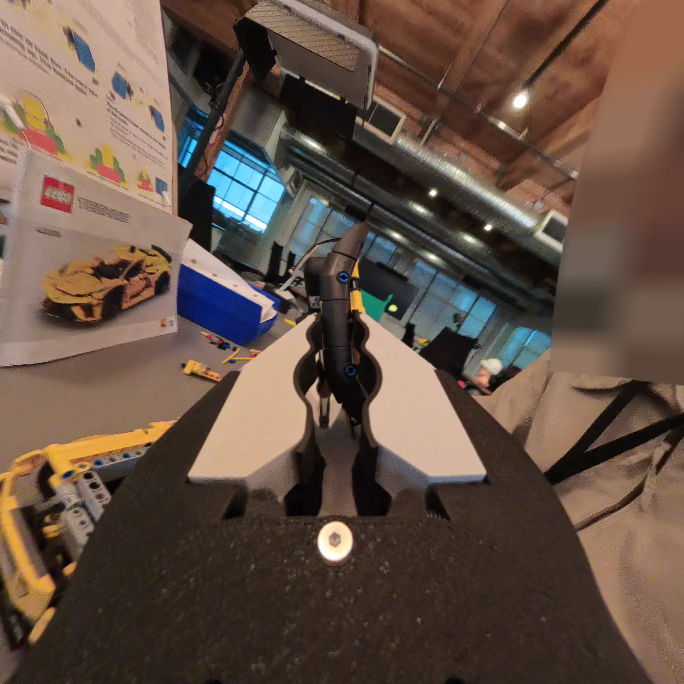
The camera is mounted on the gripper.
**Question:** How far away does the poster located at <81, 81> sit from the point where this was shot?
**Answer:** 318 millimetres.

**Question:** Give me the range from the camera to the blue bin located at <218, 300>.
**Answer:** 591 millimetres.

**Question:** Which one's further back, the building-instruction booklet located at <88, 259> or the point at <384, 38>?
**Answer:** The point at <384, 38>.

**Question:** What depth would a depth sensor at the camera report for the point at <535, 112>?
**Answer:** 2937 millimetres.

